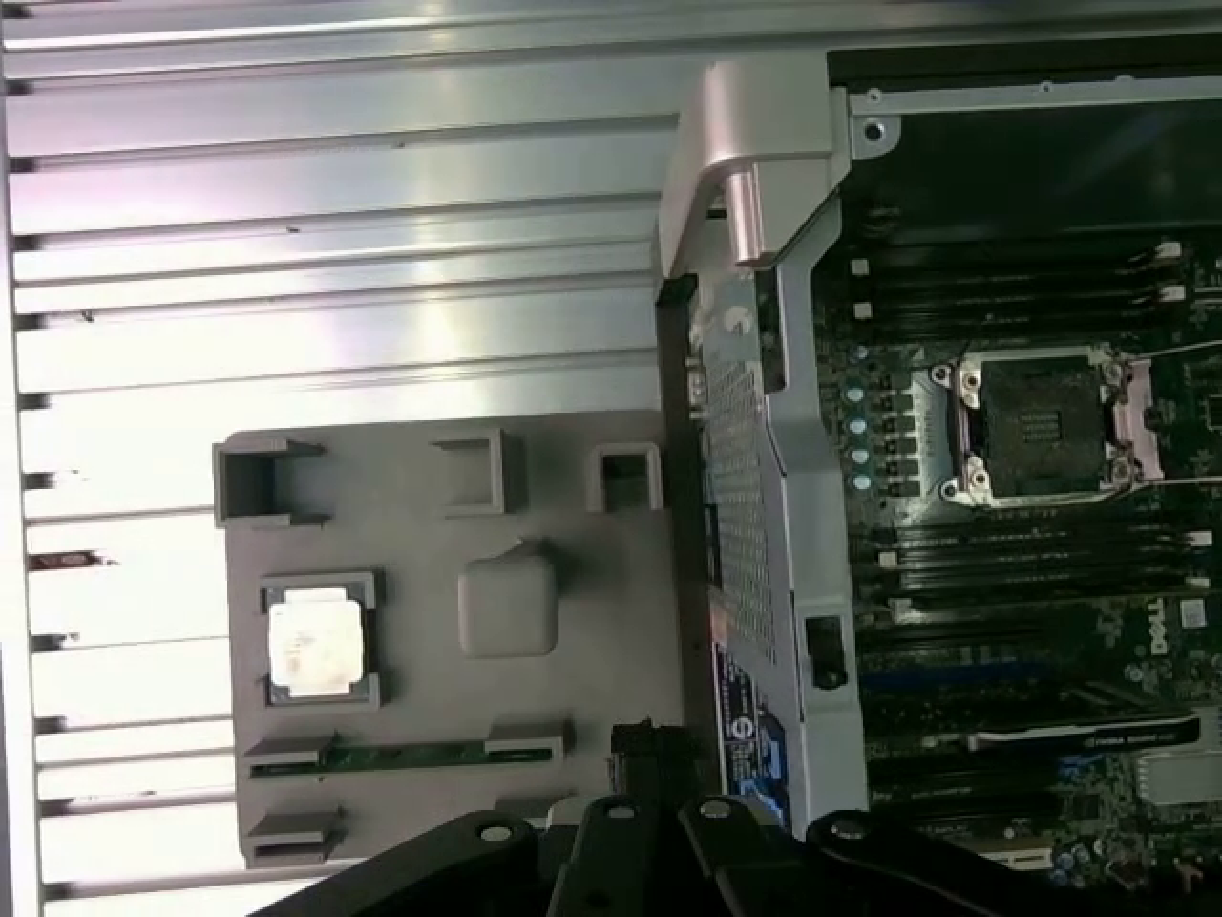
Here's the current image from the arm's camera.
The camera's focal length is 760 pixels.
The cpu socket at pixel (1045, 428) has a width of 9 cm.
